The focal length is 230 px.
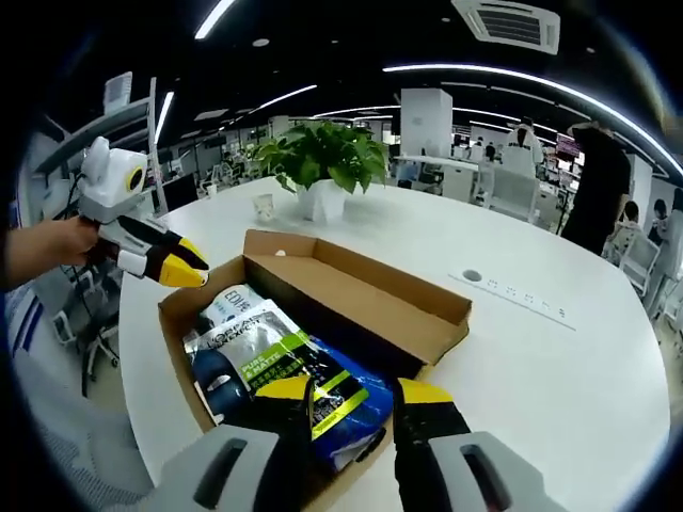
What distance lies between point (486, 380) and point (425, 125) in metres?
5.621

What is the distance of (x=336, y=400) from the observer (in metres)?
0.153

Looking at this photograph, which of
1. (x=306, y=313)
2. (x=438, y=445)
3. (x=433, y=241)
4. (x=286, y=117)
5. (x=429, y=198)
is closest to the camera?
(x=438, y=445)

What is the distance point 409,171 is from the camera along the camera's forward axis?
12.672 ft

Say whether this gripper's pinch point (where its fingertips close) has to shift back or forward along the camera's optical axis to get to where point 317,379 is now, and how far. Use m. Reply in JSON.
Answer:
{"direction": "forward", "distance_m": 0.041}

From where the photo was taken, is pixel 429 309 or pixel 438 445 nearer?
pixel 438 445

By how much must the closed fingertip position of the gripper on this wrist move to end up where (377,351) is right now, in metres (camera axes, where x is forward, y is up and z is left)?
(0.060, -0.012, -0.011)

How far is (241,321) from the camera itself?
22.2 centimetres

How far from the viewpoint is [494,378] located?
0.713ft

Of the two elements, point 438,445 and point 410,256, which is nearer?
point 438,445

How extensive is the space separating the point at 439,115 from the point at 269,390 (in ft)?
18.775

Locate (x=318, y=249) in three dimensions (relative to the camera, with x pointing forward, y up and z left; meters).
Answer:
(0.423, 0.048, 0.063)

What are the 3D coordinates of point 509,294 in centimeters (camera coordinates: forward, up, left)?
(34.7, -3.9, -29.5)

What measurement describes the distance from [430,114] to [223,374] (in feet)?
18.999

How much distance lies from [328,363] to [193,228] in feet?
2.730

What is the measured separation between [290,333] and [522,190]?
7.034 feet

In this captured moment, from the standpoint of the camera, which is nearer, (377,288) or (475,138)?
(377,288)

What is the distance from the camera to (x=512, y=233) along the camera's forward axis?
0.603 metres

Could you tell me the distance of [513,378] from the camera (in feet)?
0.690

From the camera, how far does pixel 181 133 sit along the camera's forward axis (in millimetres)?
4041

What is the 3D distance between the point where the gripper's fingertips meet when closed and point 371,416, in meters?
0.056

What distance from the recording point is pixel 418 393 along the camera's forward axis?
3.40 inches

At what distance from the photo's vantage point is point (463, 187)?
102.48 inches

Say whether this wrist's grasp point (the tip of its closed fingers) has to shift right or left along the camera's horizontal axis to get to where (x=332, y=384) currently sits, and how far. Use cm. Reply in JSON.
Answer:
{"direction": "left", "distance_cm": 2.7}

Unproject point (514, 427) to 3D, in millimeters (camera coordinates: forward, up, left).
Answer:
(156, -170, -181)

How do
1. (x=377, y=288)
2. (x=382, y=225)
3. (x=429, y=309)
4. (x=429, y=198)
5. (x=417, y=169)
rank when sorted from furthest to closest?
(x=417, y=169) > (x=429, y=198) > (x=382, y=225) > (x=377, y=288) > (x=429, y=309)

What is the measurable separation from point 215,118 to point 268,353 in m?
7.120
